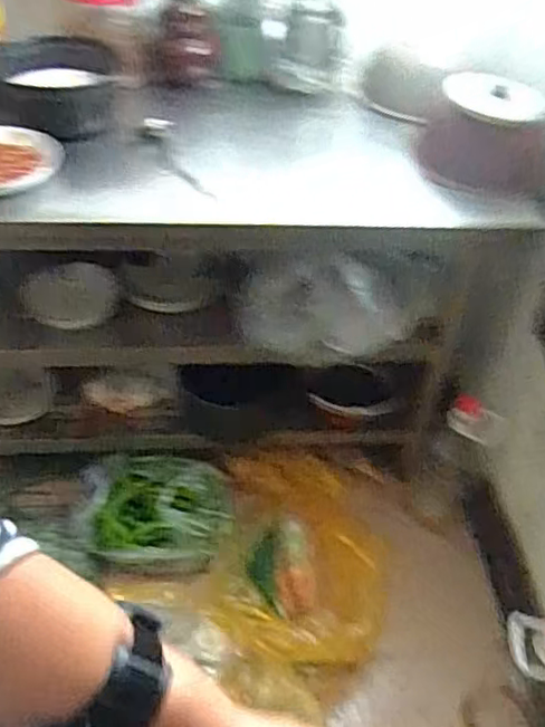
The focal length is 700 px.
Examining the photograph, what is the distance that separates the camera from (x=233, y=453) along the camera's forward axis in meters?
1.703

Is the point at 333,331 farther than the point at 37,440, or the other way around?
the point at 37,440

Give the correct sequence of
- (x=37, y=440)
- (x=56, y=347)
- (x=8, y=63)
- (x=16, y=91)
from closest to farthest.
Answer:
1. (x=16, y=91)
2. (x=8, y=63)
3. (x=56, y=347)
4. (x=37, y=440)

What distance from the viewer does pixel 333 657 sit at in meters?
1.283

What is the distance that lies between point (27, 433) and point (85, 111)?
764 mm

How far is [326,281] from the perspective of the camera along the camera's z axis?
1.283 meters

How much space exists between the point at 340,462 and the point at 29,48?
1.085m

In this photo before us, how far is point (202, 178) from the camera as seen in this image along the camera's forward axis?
1.242 meters

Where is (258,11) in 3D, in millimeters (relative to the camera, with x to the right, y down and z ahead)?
(-27, -694, 1394)

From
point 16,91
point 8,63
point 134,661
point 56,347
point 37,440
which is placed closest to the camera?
point 134,661

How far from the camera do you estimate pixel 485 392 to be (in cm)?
150.5

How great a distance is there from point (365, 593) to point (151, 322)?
72.4cm

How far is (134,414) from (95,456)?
5.56 inches

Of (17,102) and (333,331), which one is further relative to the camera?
(333,331)

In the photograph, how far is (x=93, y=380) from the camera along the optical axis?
5.233 ft

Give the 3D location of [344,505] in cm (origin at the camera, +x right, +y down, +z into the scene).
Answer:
(17.9, 35.2, 172.5)

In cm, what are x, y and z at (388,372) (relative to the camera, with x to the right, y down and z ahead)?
(26.1, 2.0, 157.2)

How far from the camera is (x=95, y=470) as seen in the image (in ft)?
4.999

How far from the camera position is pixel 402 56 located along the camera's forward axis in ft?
4.460

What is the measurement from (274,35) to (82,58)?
0.386 metres

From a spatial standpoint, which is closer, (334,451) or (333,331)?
(333,331)

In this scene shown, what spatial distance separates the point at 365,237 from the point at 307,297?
20.5 cm

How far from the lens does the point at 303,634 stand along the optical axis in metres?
1.322
